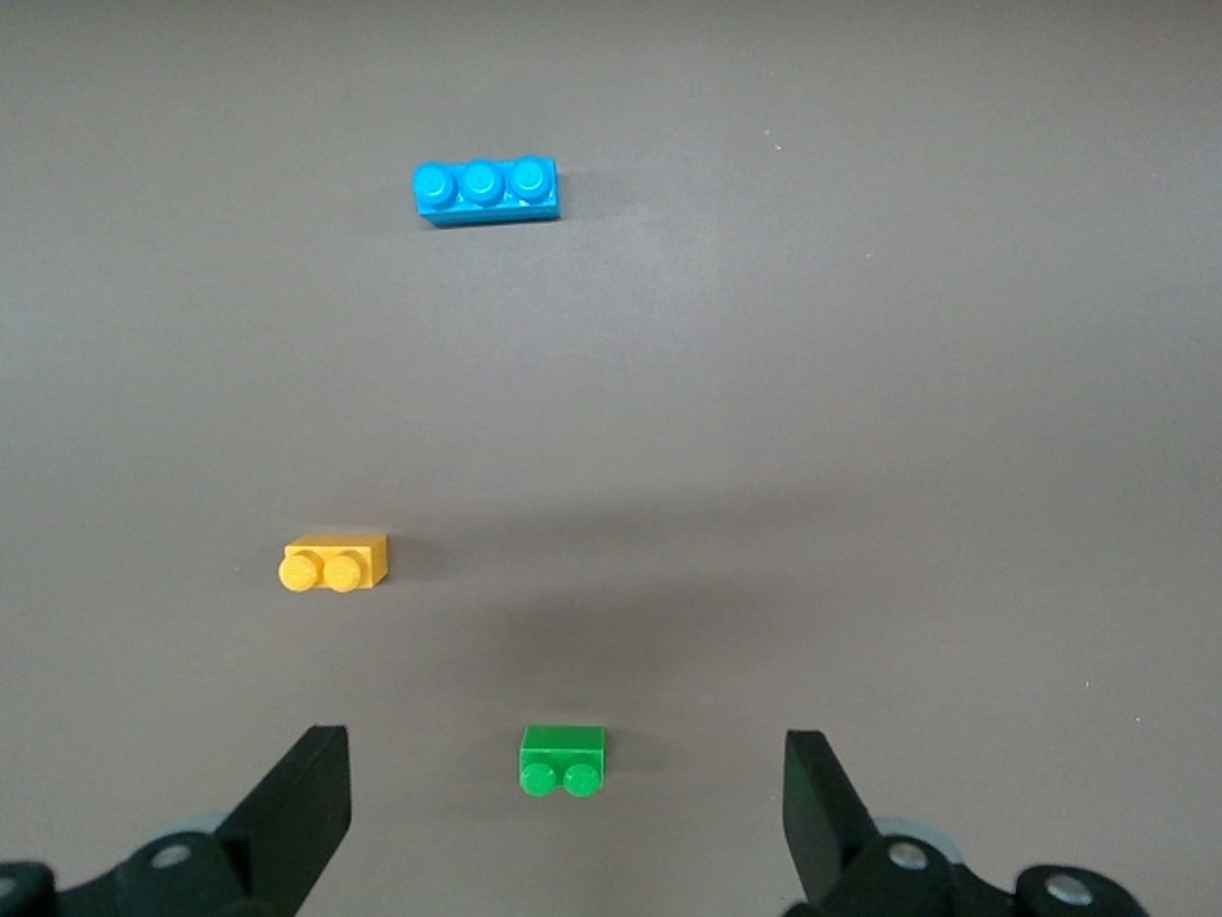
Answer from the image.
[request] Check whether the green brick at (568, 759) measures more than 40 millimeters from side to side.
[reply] Yep
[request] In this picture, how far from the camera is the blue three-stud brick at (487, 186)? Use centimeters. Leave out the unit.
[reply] 48.6
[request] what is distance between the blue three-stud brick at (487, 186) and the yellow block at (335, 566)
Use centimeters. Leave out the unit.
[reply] 28.1
